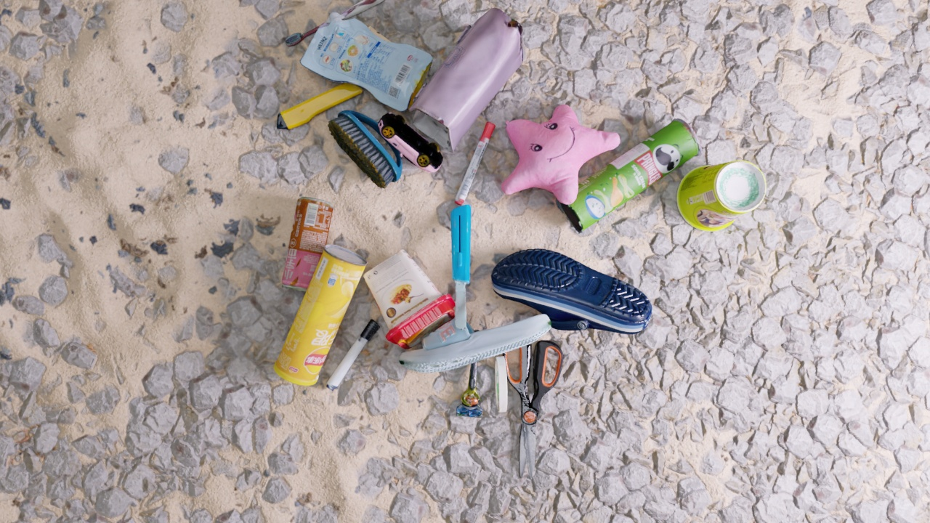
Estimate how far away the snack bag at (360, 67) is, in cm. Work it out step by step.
Edge pixels: (312, 36), (420, 87)
Actual size parallel to the image plane ≈ 19.1 cm
Apparent size = sqrt((420 - 312)^2 + (87 - 36)^2) = 119 px
Focal length ≈ 670 px
Distance from the camera = focal length * actual size / apparent size = 670 * 19.1 / 119 = 107.5 cm
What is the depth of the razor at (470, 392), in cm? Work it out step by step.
Edge pixels: (473, 362), (473, 417)
Actual size parallel to the image plane ≈ 8.9 cm
Apparent size = 417 - 362 = 55 px
Distance from the camera = focal length * actual size / apparent size = 670 * 8.9 / 55 = 108.4 cm
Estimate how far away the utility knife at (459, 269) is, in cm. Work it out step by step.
Edge pixels: (461, 205), (461, 330)
Actual size parallel to the image plane ≈ 19.4 cm
Apparent size = 330 - 205 = 125 px
Distance from the camera = focal length * actual size / apparent size = 670 * 19.4 / 125 = 104.0 cm
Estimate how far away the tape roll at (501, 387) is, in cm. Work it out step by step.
Edge pixels: (501, 355), (502, 413)
Actual size parallel to the image plane ≈ 9.1 cm
Apparent size = sqrt((502 - 501)^2 + (413 - 355)^2) = 58 px
Distance from the camera = focal length * actual size / apparent size = 670 * 9.1 / 58 = 105.1 cm
